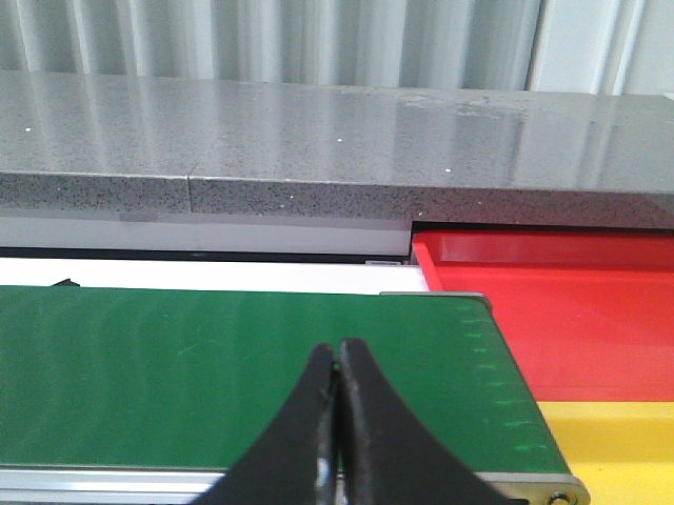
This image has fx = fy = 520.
- fingertip distance (the red tray at [569, 305]) (millimeters): 424
- the yellow tray at [616, 447] horizontal offset from tool tip (millimeters; positive means left): -167
- Image up/down needed from the tool axis for the yellow tray at [616, 447]: down
- end effector to the yellow tray at [616, 447] axial (millimeters): 156
